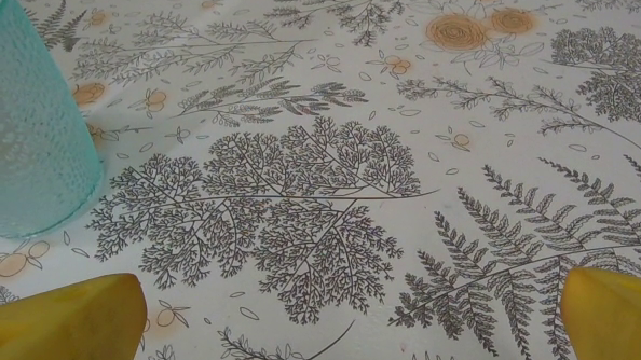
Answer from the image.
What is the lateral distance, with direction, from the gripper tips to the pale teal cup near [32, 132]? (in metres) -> Left by 0.120 m
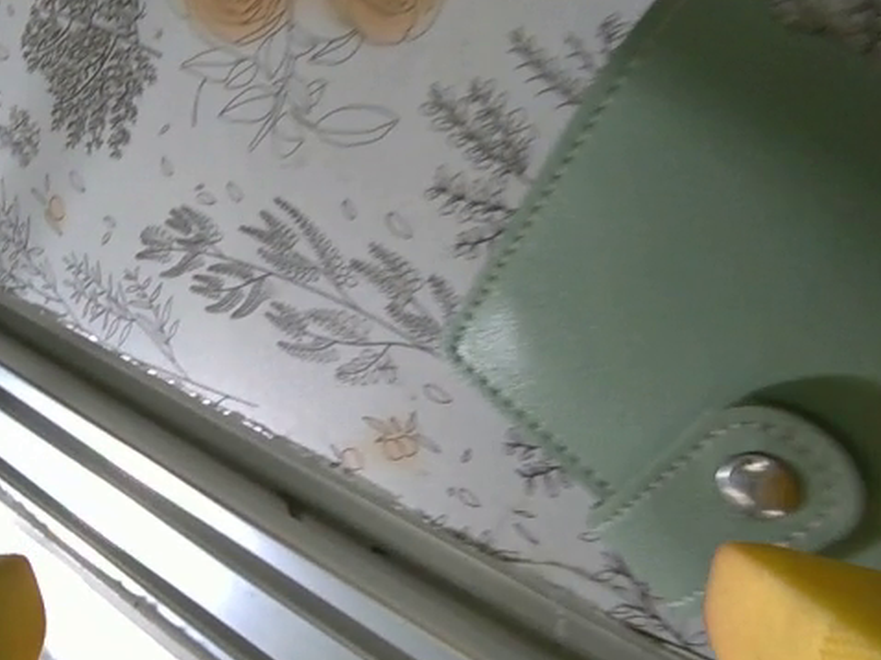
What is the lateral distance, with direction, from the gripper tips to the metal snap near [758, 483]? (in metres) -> Right by 0.054 m
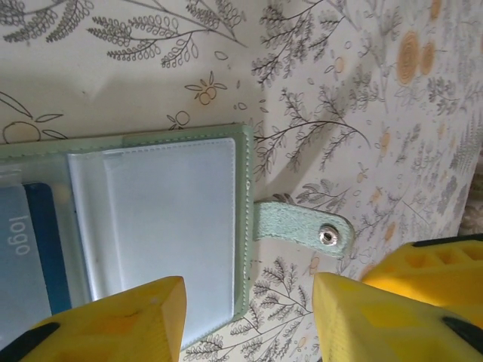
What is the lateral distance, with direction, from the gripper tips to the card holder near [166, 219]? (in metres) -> Left by 0.032 m
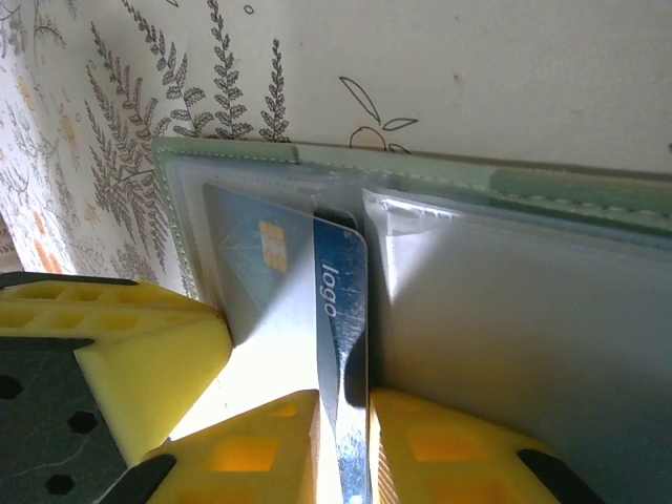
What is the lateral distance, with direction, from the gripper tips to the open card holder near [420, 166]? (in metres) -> Right by 0.013 m
